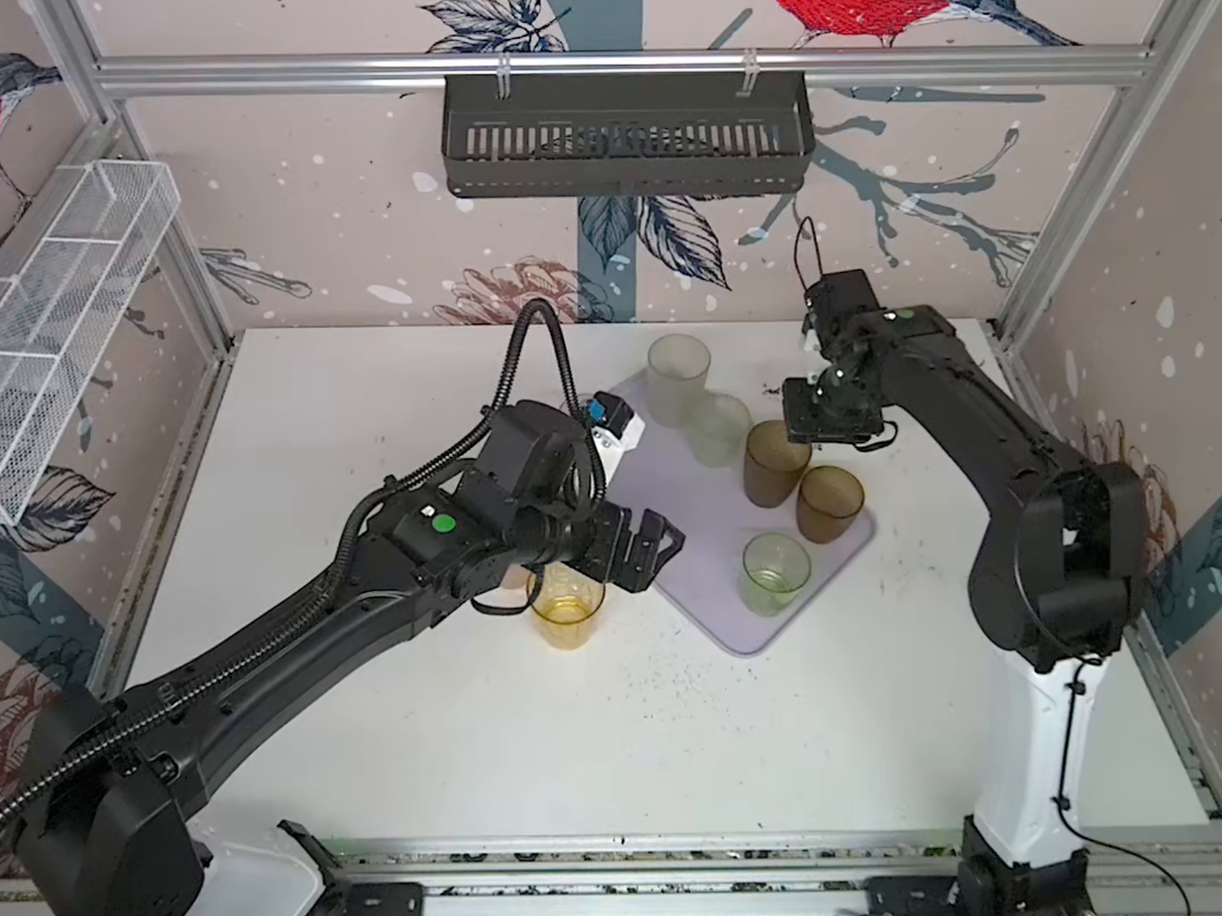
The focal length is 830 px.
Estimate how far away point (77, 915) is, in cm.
41.7
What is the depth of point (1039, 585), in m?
0.551
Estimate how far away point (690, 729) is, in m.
0.865
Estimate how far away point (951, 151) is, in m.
1.056
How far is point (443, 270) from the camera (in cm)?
119.8
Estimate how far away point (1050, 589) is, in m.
0.553
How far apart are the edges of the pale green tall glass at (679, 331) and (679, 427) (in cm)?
12.8
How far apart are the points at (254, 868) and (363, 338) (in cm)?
79.6
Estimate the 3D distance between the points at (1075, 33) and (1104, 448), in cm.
49.9
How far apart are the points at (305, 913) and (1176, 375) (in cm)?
100.8
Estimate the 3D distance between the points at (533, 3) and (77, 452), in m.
0.725
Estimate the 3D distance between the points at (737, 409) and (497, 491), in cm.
53.3
